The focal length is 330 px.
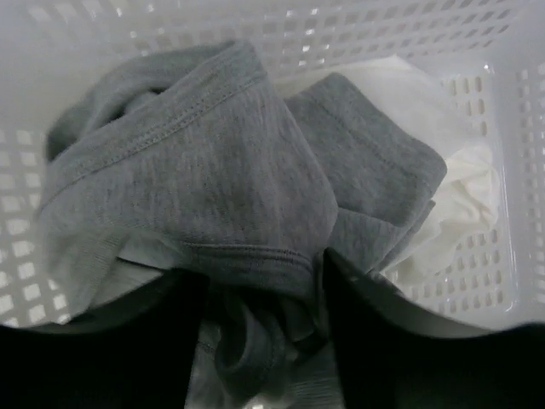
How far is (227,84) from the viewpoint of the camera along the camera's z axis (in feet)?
0.36

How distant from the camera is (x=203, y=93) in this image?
110mm

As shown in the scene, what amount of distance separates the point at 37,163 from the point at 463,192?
0.25 metres

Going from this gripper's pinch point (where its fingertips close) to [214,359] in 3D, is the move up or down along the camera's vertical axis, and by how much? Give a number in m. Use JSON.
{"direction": "down", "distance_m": 0.037}

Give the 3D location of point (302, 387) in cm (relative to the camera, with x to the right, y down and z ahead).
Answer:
(1.2, 6.9, 12.8)

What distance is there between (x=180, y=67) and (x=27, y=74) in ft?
0.27

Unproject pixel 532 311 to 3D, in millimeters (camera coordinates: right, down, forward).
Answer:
(185, 74, 235)

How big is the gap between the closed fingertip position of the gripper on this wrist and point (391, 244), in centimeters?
6.2

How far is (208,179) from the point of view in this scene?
4.36 inches

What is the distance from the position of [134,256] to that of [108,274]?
0.056 feet

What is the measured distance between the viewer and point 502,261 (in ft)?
0.81

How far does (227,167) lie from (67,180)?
0.06 meters

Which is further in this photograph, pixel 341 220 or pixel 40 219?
pixel 341 220

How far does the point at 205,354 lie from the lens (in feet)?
0.43

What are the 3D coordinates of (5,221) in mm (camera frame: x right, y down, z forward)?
(-119, 6, 147)

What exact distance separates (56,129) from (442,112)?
21.9 cm

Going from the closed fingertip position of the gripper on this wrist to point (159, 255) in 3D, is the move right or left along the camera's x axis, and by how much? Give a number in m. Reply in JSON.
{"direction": "left", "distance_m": 0.037}

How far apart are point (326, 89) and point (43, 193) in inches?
5.24

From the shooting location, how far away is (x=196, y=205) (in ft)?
0.36

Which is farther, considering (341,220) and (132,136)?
(341,220)

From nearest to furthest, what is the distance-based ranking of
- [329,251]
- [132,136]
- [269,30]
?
[132,136] < [329,251] < [269,30]

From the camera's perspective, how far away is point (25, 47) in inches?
5.48

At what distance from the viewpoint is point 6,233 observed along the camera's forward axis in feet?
0.48

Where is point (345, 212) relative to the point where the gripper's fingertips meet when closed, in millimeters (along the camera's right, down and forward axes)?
(38, -18, 7)

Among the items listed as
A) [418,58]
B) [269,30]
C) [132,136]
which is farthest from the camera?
[418,58]

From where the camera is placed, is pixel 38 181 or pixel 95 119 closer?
pixel 95 119

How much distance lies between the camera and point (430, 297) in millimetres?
246
